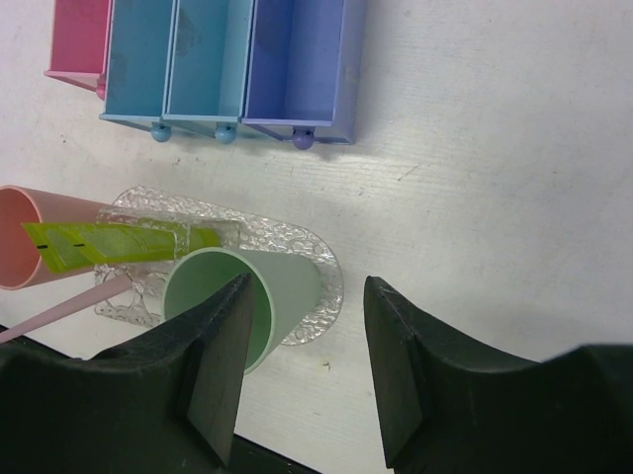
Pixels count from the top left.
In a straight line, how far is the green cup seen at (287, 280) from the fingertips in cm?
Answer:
12.8
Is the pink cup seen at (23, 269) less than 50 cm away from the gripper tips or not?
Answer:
Yes.
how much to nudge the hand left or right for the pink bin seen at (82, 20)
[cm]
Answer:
23.4 left
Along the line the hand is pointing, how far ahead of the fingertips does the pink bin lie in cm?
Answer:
33.9
